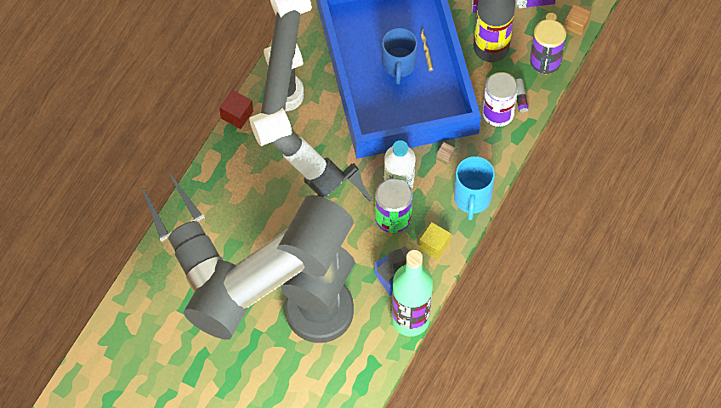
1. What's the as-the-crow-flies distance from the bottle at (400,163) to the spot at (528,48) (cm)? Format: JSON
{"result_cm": 45}
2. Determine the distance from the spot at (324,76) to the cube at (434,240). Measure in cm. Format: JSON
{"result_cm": 46}
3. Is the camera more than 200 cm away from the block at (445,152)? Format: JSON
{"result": true}
